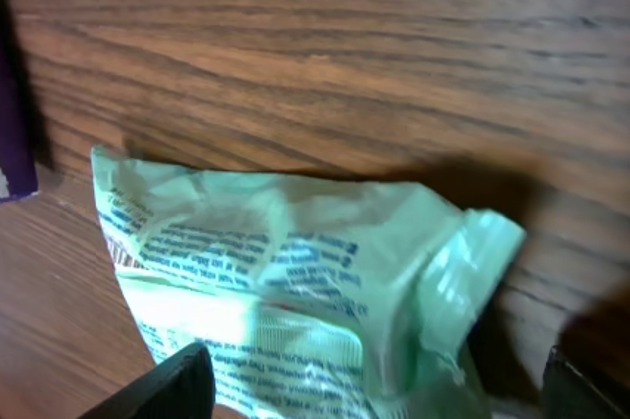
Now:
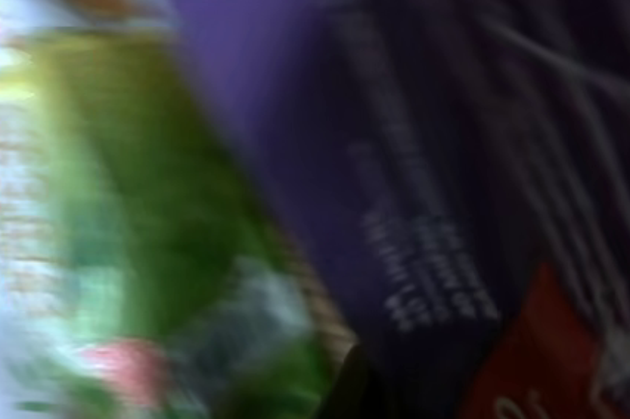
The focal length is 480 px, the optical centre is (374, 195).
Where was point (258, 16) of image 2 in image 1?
out of view
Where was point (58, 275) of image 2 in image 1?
out of view
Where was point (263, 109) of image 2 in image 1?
out of view
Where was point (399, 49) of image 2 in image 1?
out of view
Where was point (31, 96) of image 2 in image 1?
out of view
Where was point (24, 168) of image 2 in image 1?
out of view
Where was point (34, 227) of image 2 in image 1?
out of view
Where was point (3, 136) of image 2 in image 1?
out of view
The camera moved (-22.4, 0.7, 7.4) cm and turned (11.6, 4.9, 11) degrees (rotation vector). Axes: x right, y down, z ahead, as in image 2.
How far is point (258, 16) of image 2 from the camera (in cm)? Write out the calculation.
Match in image 1: out of view, so can't triangulate
Estimated depth ≈ 11.3 cm
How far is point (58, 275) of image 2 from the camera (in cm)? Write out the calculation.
Match in image 1: out of view, so can't triangulate
Estimated depth ≈ 9.6 cm
